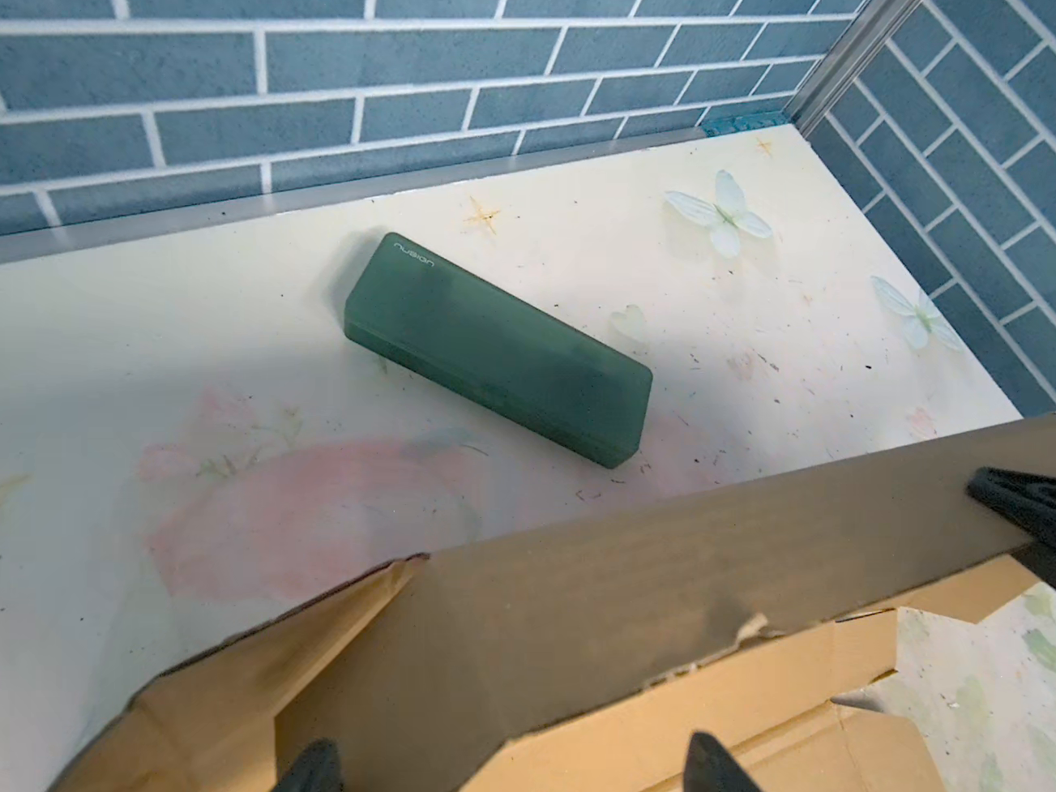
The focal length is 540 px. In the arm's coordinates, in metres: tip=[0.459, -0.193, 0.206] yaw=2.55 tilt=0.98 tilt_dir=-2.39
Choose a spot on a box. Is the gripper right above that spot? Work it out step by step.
Box: pixel (509, 674)
Where the gripper would land: (502, 761)
Gap right in the image ≈ 0.000 m
Gap up in the image ≈ 0.013 m
Image right, in the arm's axes = (cos(yaw), sin(yaw)) = (cos(2.55), sin(2.55)) = (-0.830, 0.558)
Image up, in the arm's axes = (-sin(yaw), cos(yaw)) = (-0.558, -0.830)
Move = gap right × image right + gap up × image up = 0.000 × (-0.830, 0.558) + 0.013 × (-0.558, -0.830) = (-0.007, -0.011) m
New position = tip + move = (0.459, -0.193) + (-0.007, -0.011) = (0.452, -0.204) m
Length of the move = √((-0.007)² + (-0.011)²) = 0.013 m
Lined up (within 0.02 m)? 0.013 < 0.02, so yes
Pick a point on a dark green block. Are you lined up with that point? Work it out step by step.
Dark green block: pixel (428, 316)
Where the gripper would land: (502, 761)
Gap right in the image ≈ 0.008 m, after correcting for the viewing angle (in raw pixels, the point is left of the landing spot)
Gap up in the image ≈ 0.222 m
Image right, in the arm's axes = (cos(yaw), sin(yaw)) = (cos(2.55), sin(2.55)) = (-0.830, 0.558)
Image up, in the arm's axes = (-sin(yaw), cos(yaw)) = (-0.558, -0.830)
Move = gap right × image right + gap up × image up = 0.008 × (-0.830, 0.558) + 0.222 × (-0.558, -0.830) = (-0.131, -0.180) m
New position = tip + move = (0.459, -0.193) + (-0.131, -0.180) = (0.328, -0.373) m
Length of the move = √((-0.131)² + (-0.180)²) = 0.223 m
Lined up (within 0.02 m)? 0.223 ≥ 0.02, so no
